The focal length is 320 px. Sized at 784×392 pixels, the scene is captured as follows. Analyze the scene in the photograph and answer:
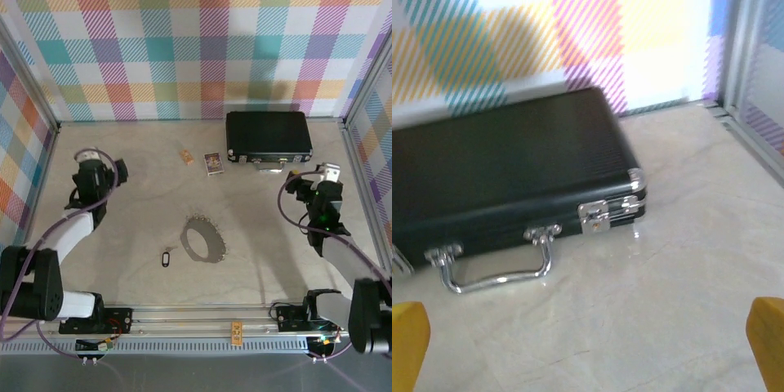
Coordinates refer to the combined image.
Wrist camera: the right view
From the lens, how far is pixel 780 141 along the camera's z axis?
0.444m

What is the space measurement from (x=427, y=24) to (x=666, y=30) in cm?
31.4

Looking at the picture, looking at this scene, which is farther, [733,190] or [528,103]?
[528,103]

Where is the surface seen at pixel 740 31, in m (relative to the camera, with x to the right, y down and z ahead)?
(0.209, -0.226, 0.442)

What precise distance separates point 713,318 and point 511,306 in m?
0.168

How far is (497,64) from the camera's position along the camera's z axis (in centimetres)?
43.5

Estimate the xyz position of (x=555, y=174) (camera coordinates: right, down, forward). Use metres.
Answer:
(-0.030, -0.020, 0.299)

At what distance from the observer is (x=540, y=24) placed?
0.414 metres

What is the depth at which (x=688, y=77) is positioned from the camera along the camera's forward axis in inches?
19.72

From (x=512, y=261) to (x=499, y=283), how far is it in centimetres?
2.5

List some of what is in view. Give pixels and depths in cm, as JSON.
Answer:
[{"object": "chrome handle", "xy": [501, 280], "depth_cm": 29.3}]

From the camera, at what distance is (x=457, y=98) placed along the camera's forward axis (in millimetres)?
455

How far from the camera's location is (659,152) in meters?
0.413

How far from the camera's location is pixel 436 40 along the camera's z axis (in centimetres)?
40.2

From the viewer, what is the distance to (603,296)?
0.907 ft

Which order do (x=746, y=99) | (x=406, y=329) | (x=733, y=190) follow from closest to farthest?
(x=406, y=329) → (x=733, y=190) → (x=746, y=99)

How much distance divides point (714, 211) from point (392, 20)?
43.3cm

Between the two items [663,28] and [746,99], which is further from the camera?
[746,99]
